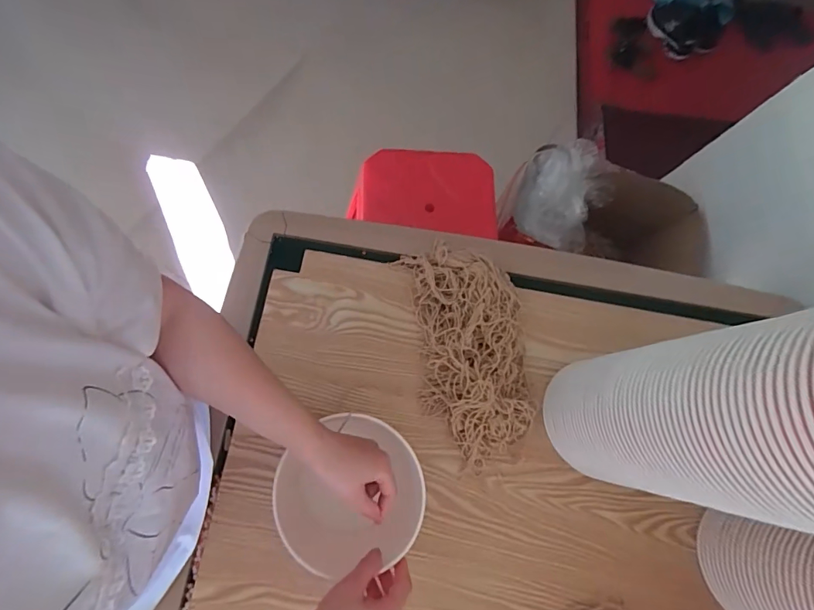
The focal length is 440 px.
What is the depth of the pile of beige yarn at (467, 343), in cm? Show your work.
Edges: (444, 244), (478, 468)
True size ~ 32.5 cm
Apparent size = sqrt((478 - 444)**2 + (468 - 244)**2) = 227 px
Distance = focal length * true size / apparent size = 440 * 32.5 / 227 = 63.0 cm
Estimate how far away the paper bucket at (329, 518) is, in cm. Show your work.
Edges: (339, 413), (339, 580)
True size ~ 20.2 cm
Apparent size = 580 - 413 = 167 px
Distance = focal length * true size / apparent size = 440 * 20.2 / 167 = 53.2 cm
